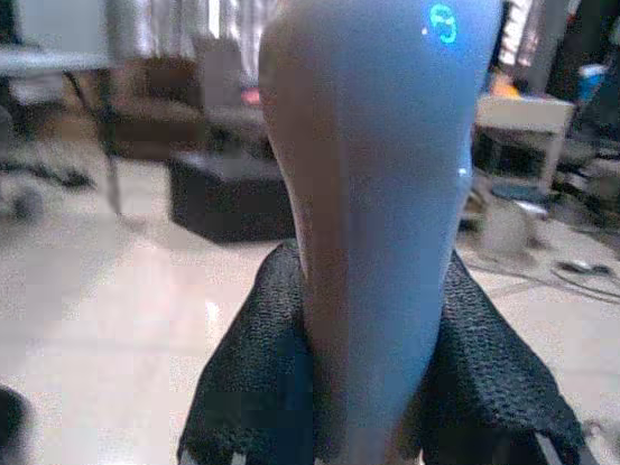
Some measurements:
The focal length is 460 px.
[INFO] estimated depth of the spot at (487, 303): 2.7in
[INFO] depth at the spot at (474, 74): 2.3in
[INFO] direct distance the spot at (320, 415)–the spot at (417, 398): 0.6in
[INFO] straight-line distance the spot at (341, 324) to the spot at (311, 266): 0.3in
[INFO] the spot at (406, 450) range from camera: 2.8in
[INFO] the spot at (320, 415) range from camera: 2.7in
